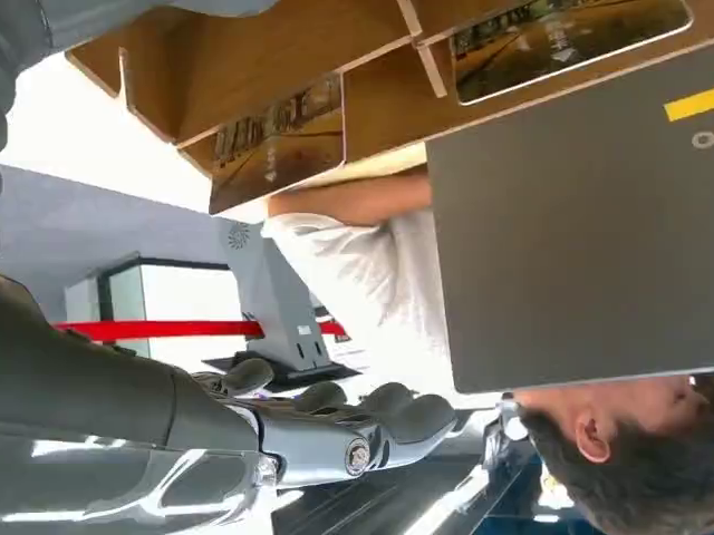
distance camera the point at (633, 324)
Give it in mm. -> 263 mm
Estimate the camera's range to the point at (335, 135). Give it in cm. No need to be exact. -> 15 cm
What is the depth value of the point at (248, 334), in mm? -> 1548 mm
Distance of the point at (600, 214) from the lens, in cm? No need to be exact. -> 29 cm
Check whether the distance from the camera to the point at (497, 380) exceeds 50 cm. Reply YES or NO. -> NO
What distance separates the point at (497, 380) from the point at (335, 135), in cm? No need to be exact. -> 19 cm
